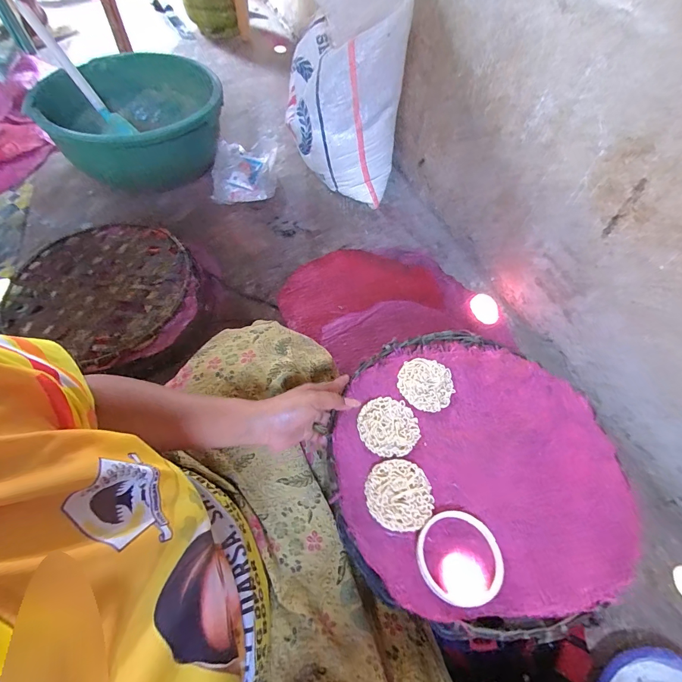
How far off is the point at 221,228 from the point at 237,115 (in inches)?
19.95

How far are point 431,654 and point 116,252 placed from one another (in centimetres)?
84.9

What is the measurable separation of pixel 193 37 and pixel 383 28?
1.173 metres

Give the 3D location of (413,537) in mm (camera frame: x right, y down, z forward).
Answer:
(79, 211, 399)

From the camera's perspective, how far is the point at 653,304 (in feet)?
1.870

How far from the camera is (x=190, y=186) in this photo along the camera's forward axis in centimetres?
101.8

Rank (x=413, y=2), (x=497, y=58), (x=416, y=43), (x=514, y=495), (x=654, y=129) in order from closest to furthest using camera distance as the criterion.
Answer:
(x=514, y=495) → (x=654, y=129) → (x=497, y=58) → (x=413, y=2) → (x=416, y=43)

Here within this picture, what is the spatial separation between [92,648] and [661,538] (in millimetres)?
794

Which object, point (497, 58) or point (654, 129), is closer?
point (654, 129)

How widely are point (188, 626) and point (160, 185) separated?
1048mm

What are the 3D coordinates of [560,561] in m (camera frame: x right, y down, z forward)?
(0.237, 0.238, 0.400)

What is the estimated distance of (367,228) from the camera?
3.244ft

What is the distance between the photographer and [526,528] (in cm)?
42.1

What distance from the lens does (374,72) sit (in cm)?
85.0

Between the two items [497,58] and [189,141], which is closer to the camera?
[497,58]

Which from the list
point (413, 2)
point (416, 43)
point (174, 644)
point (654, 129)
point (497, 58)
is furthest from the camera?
point (416, 43)

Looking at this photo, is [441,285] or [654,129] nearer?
[654,129]

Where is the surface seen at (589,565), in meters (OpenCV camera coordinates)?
(0.267, 0.241, 0.397)

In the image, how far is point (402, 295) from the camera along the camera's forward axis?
2.761 feet

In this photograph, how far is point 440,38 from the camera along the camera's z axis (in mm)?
825

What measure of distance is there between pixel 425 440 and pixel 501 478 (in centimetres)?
10.1

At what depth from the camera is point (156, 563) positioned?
25.6 centimetres

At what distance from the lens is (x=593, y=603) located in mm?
373
